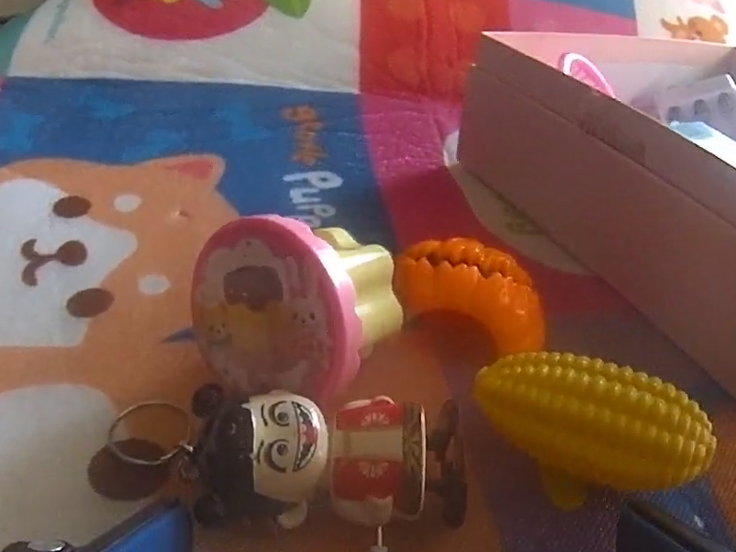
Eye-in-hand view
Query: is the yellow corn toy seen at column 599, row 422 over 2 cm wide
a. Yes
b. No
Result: a
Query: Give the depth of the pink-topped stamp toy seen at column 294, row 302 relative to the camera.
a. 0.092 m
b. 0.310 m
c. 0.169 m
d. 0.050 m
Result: c
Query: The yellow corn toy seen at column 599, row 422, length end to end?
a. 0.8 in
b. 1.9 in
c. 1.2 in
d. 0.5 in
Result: b
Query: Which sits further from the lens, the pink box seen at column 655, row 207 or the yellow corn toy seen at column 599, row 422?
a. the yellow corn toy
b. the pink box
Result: b
